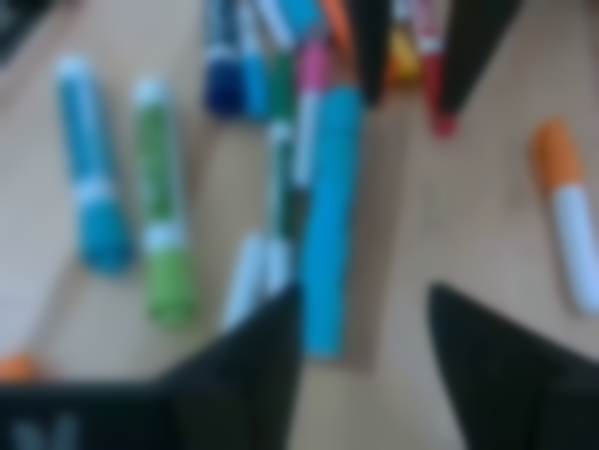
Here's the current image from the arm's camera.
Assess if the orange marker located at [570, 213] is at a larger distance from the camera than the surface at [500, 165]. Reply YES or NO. NO.
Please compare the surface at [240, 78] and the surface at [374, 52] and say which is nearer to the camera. surface at [374, 52]
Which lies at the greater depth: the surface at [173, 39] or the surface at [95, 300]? surface at [173, 39]
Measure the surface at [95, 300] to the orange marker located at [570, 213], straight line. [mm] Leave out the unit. 191
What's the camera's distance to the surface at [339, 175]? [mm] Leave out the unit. 165
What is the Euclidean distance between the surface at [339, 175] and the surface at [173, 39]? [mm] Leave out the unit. 141
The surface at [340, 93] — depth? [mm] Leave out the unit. 185
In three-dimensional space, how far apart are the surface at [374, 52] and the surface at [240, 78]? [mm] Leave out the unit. 98
